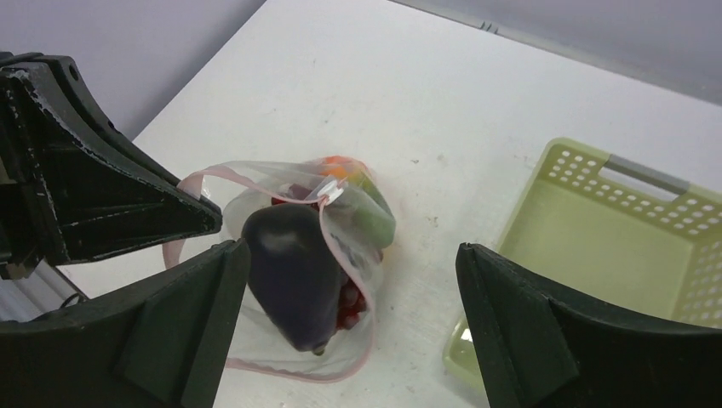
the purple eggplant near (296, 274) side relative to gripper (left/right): Left
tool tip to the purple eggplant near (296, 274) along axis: 4.0 centimeters
